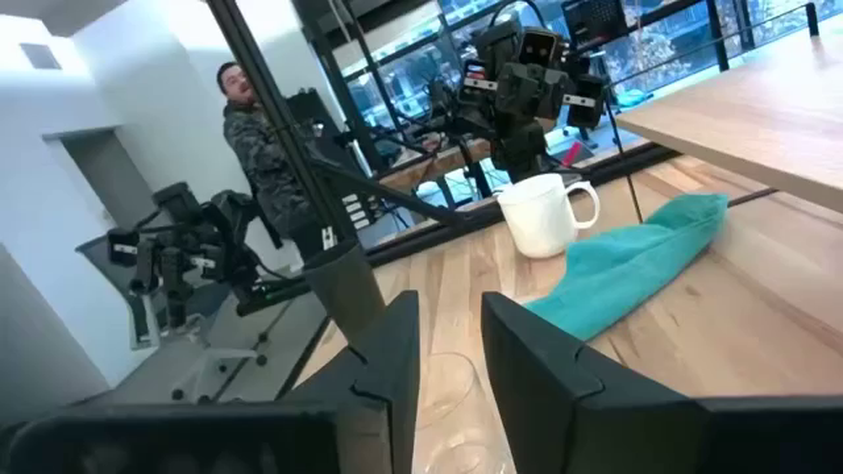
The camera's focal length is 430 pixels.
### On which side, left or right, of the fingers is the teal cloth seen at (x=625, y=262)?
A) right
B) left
A)

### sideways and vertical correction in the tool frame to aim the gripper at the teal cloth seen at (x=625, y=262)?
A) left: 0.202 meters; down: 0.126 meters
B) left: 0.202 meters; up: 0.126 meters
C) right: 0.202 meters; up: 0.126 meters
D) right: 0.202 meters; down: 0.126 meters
D)

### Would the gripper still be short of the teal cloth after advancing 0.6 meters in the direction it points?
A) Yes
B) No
B)

